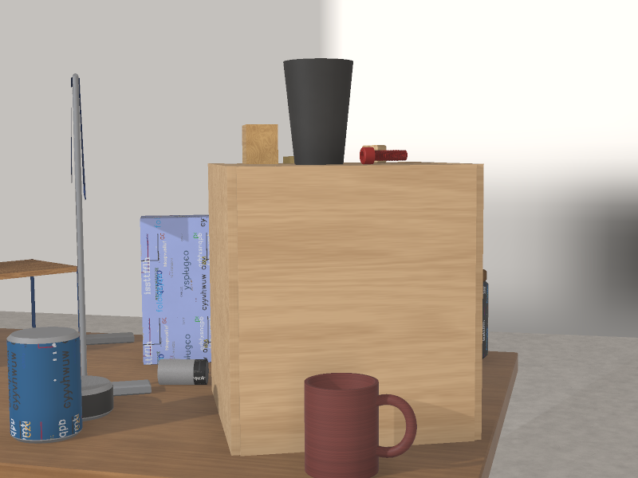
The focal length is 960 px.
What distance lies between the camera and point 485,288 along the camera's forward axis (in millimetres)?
1357

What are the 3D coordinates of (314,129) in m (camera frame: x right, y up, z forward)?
(-0.005, 0.115, 1.009)

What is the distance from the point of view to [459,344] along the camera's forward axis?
0.975m

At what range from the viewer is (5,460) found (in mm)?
934

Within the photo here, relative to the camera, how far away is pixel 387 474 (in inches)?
34.94

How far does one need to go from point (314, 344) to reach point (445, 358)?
13.6 cm

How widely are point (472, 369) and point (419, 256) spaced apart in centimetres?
13.1

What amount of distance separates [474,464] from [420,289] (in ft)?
0.584

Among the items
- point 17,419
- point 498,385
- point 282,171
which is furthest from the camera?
point 498,385

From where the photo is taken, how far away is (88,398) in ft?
3.497

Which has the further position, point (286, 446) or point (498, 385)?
point (498, 385)

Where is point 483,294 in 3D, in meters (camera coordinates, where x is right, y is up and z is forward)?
(0.233, -0.078, 1.355)

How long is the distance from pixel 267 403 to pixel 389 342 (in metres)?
0.136

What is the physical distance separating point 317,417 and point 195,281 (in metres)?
0.522

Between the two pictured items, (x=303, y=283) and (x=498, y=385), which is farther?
(x=498, y=385)

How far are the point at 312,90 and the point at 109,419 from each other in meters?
0.431

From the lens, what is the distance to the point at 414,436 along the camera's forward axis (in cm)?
87.6

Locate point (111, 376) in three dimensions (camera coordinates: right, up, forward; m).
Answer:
(-0.278, -0.184, 1.285)

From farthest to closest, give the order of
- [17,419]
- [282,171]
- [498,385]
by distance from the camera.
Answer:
[498,385], [17,419], [282,171]

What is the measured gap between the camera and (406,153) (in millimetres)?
1031

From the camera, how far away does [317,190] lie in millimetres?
934

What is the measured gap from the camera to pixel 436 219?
959 millimetres

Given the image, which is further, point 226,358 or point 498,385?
point 498,385
